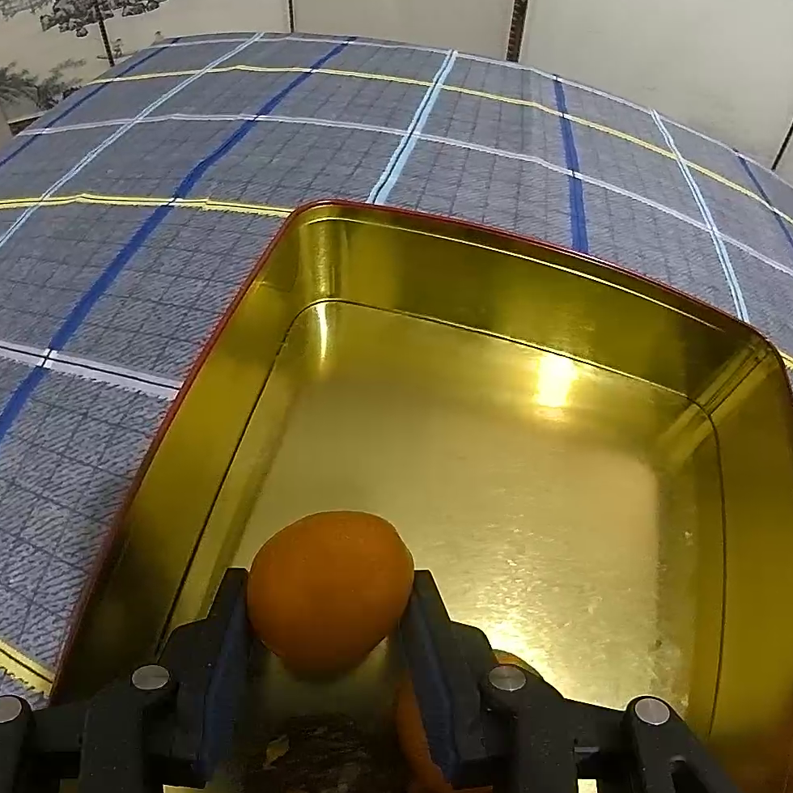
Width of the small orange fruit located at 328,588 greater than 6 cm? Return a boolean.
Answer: False
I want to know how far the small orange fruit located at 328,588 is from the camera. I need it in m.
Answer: 0.10
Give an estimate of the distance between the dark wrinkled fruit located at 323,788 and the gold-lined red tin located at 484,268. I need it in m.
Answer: 0.15
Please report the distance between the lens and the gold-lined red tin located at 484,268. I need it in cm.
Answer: 15
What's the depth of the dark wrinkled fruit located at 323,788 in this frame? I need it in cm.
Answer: 9
